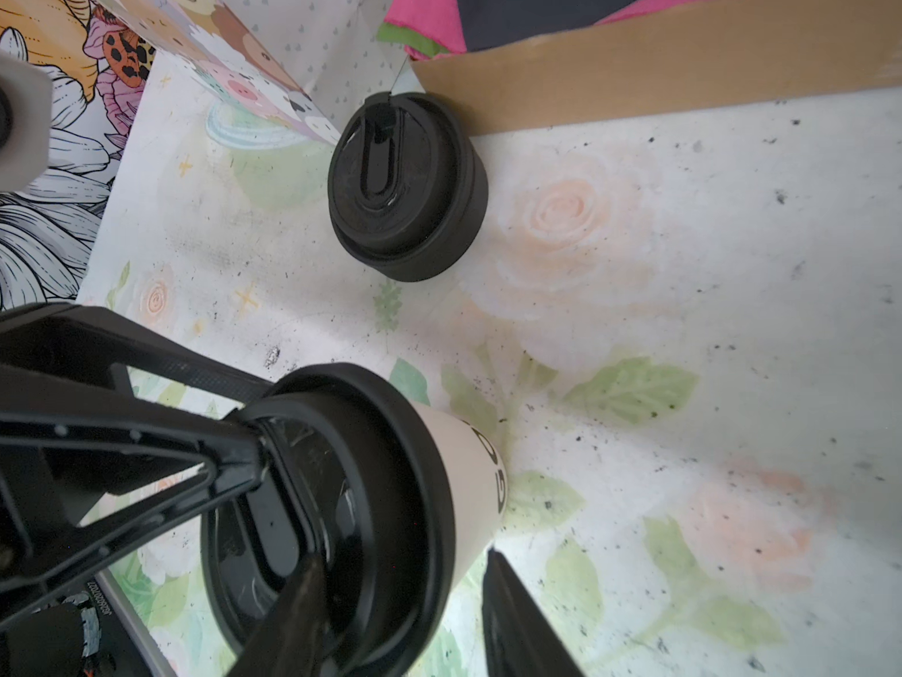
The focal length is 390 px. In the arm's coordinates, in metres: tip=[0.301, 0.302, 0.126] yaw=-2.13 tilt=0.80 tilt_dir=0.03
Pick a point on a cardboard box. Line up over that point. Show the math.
Cardboard box: at (765, 43)
Where the gripper would land: (425, 556)
Offset right in the picture ≈ 0.103 m
Offset up in the picture ≈ 0.161 m
Picture right, in the arm's axes = (cos(yaw), sin(yaw)) = (cos(-2.13), sin(-2.13)) = (-0.531, -0.848)
Picture up, in the arm's axes = (-sin(yaw), cos(yaw)) = (0.848, -0.531)
Move = offset right × picture right + offset up × picture up = 0.103 × (-0.531, -0.848) + 0.161 × (0.848, -0.531) = (0.082, -0.173) m
Goal = tip + move = (0.301, 0.302) + (0.082, -0.173) = (0.383, 0.129) m
Length of the move = √(0.082² + (-0.173)²) = 0.191 m
Lined up before the move (within 0.02 m)? 0.191 ≥ 0.02, so no
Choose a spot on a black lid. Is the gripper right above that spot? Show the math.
Black lid: at (409, 177)
Where the gripper would land: (425, 556)
Offset right in the picture ≈ -0.037 m
Offset up in the picture ≈ 0.146 m
Picture right, in the arm's axes = (cos(yaw), sin(yaw)) = (cos(-2.13), sin(-2.13)) = (-0.531, -0.848)
Picture up, in the arm's axes = (-sin(yaw), cos(yaw)) = (0.848, -0.531)
Move = offset right × picture right + offset up × picture up = -0.037 × (-0.531, -0.848) + 0.146 × (0.848, -0.531) = (0.143, -0.046) m
Goal = tip + move = (0.301, 0.302) + (0.143, -0.046) = (0.444, 0.256) m
Length of the move = √(0.143² + (-0.046)²) = 0.150 m
Lined up (within 0.02 m)? 0.150 ≥ 0.02, so no
